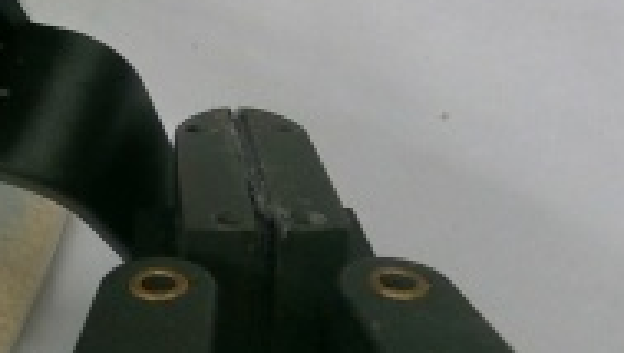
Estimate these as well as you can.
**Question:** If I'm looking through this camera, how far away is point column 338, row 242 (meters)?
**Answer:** 0.079 m

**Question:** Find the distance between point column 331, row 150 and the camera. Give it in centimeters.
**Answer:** 15.4 cm

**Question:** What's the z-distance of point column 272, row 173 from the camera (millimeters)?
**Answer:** 87 mm

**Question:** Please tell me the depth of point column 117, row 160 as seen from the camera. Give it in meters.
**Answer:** 0.082 m

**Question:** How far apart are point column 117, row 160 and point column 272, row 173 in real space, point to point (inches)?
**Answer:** 0.7 in

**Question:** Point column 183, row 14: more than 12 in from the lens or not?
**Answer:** nope

